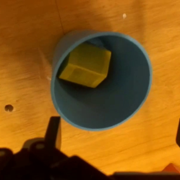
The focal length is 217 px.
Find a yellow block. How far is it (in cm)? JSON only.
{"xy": [86, 64], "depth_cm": 19.0}
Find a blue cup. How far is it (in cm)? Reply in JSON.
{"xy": [131, 92], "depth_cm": 18.6}
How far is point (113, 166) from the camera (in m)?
0.316
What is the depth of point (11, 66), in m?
0.223
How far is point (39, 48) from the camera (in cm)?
22.1
